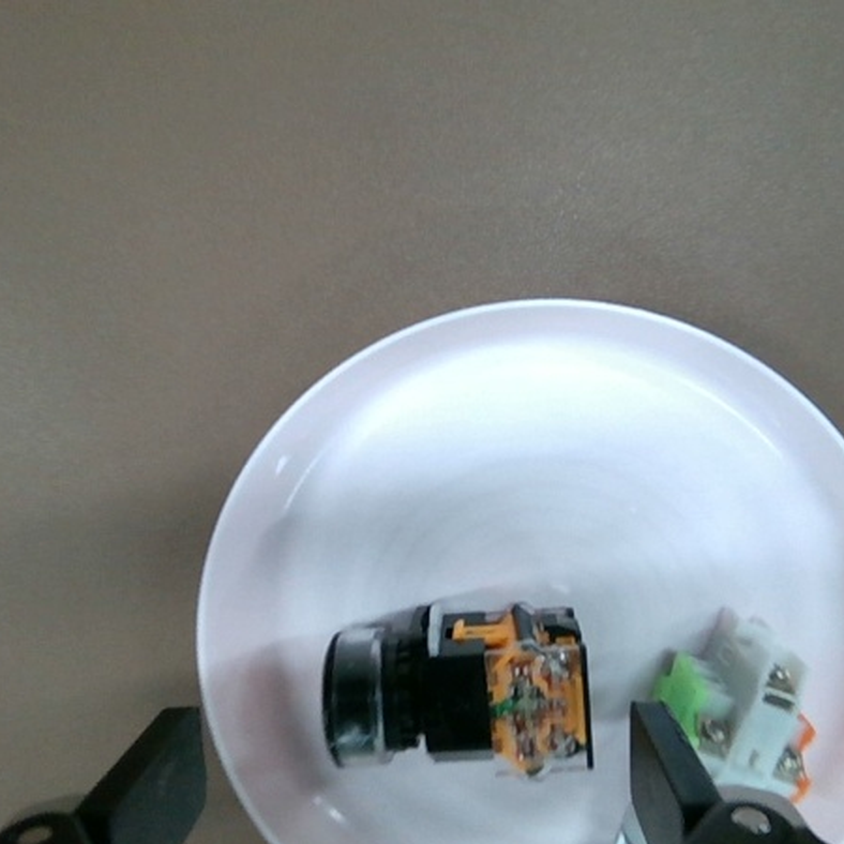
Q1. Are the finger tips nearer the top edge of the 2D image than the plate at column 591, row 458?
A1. no

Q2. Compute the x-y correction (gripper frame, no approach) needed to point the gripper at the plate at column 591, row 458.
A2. right 1.8 inches, up 2.1 inches

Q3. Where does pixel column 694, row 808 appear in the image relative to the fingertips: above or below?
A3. below

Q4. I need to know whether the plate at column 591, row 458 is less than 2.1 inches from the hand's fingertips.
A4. no

